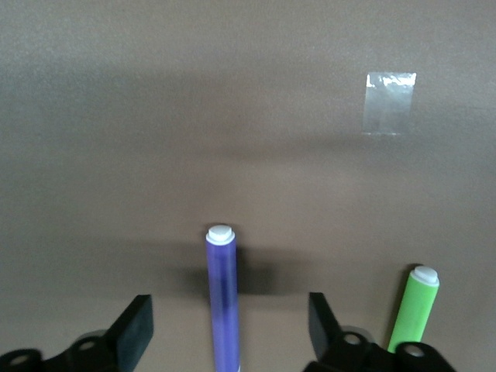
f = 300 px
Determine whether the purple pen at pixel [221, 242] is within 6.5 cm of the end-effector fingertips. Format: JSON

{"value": true}

